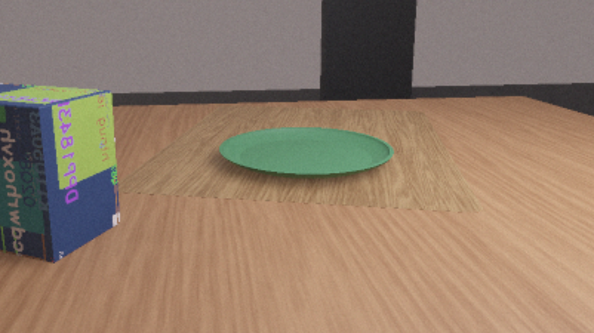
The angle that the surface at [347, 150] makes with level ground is 2 degrees.
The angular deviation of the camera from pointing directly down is 72 degrees.
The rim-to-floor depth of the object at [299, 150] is 1.1 cm.
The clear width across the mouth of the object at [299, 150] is 19.4 cm.
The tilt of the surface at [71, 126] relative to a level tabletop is 90 degrees.
